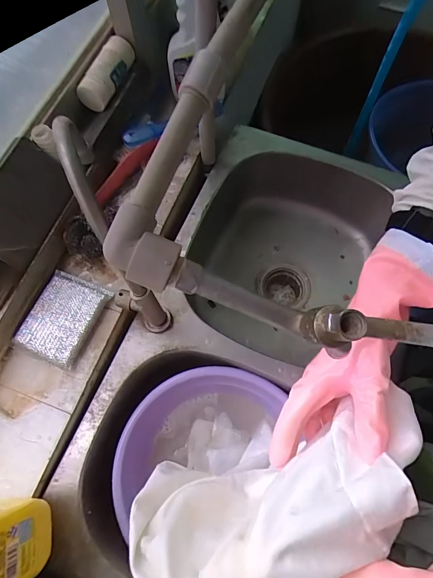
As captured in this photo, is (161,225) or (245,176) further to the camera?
(245,176)

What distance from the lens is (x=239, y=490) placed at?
1.347ft

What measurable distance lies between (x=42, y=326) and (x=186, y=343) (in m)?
0.21

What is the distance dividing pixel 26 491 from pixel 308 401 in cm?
37.1

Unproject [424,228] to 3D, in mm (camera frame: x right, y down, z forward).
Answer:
(210, -61, 354)

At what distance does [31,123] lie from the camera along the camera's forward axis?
49.0 centimetres

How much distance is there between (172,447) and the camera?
580 mm

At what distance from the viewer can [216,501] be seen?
0.38m

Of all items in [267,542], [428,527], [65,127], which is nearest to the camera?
[267,542]

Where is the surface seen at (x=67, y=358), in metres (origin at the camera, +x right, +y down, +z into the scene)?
(-0.207, 0.096, 0.487)

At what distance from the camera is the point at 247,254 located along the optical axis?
74.9 centimetres

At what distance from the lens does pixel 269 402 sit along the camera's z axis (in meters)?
0.56

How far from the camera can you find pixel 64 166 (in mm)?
336

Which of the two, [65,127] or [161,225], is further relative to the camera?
[161,225]

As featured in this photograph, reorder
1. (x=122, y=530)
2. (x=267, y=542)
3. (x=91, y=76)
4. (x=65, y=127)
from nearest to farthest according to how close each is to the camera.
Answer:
(x=267, y=542)
(x=65, y=127)
(x=122, y=530)
(x=91, y=76)

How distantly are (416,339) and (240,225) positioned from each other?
0.57 meters

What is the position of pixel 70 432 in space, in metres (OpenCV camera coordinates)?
(-0.198, 0.194, 0.477)

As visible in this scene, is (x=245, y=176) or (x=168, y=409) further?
(x=245, y=176)

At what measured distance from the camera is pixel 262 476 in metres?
0.43

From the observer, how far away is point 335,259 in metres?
0.74

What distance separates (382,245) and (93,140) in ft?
1.52

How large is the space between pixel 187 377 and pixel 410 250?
350 millimetres

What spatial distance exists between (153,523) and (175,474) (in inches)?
2.58
